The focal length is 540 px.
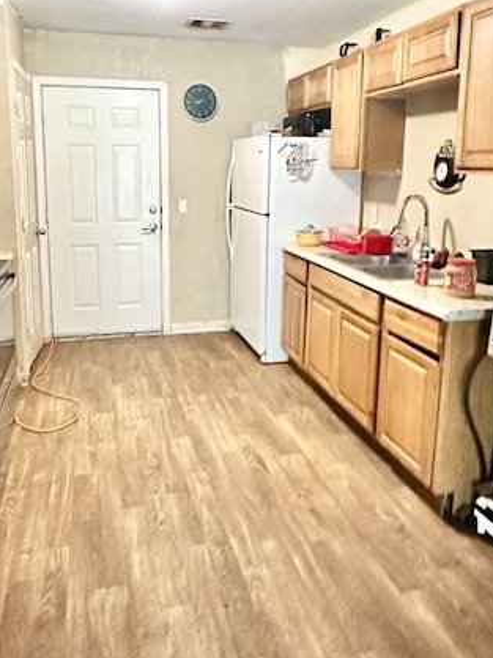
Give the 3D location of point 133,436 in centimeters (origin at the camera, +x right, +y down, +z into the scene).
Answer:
(-62, 55, 301)

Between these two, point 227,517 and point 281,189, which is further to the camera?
point 281,189

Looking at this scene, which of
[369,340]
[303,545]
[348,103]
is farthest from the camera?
[348,103]

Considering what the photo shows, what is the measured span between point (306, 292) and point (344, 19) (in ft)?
6.32

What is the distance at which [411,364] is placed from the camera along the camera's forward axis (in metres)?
2.47

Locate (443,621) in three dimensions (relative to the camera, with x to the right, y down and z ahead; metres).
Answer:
(0.64, 0.92, 1.95)

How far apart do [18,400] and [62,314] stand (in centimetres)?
120

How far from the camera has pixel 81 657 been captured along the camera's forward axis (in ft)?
5.82

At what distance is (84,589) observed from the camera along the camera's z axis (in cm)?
202

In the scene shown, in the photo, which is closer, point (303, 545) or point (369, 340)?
point (303, 545)

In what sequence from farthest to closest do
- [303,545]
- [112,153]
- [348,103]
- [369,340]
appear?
[112,153], [348,103], [369,340], [303,545]

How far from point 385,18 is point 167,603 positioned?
3560 mm

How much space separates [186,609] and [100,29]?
373cm

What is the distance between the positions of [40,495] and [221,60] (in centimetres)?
344

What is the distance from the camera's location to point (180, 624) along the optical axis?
1.90 m

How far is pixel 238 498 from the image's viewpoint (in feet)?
8.29

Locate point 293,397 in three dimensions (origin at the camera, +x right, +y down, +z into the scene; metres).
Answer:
(0.29, 0.39, 3.53)

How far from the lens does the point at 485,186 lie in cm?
271

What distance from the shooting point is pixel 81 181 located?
4089 mm

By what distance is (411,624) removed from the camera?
1933mm

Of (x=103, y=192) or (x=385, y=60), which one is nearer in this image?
(x=385, y=60)

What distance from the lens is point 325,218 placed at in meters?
3.85

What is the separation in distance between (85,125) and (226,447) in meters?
2.70
